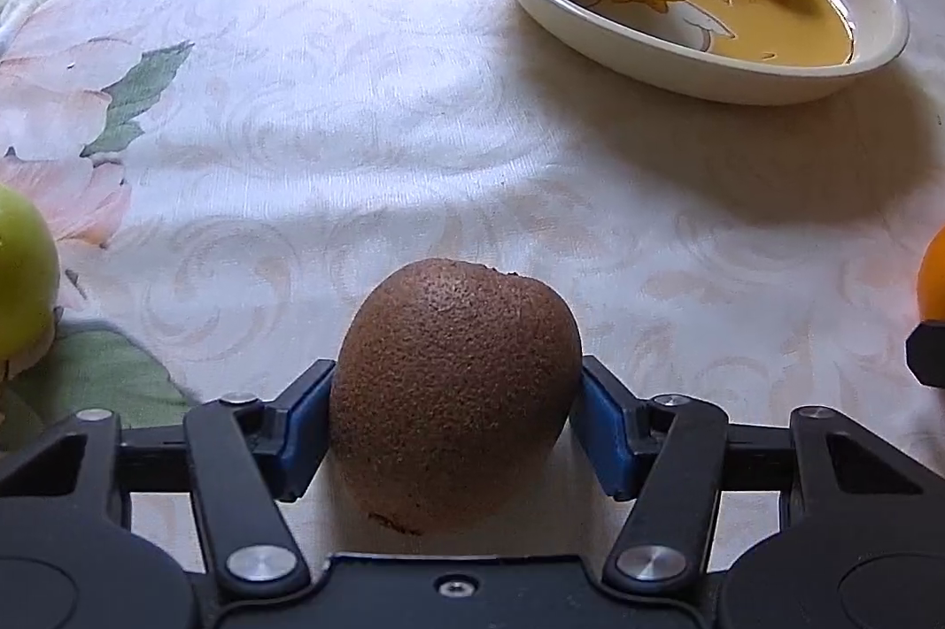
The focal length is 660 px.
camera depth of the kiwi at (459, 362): 0.12 meters
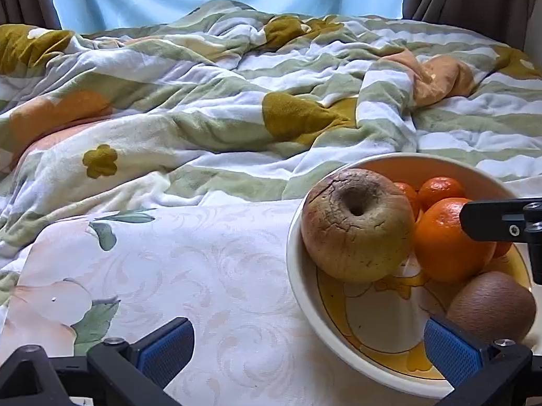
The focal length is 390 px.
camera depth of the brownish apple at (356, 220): 0.22 meters
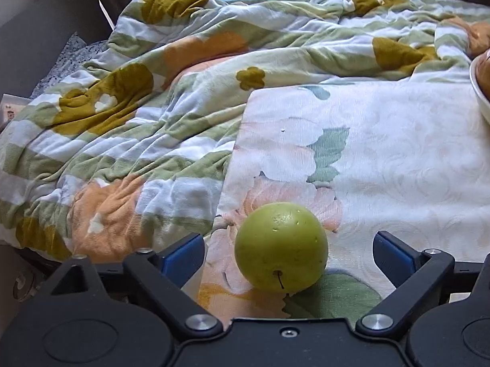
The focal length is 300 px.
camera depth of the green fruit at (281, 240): 0.15 meters
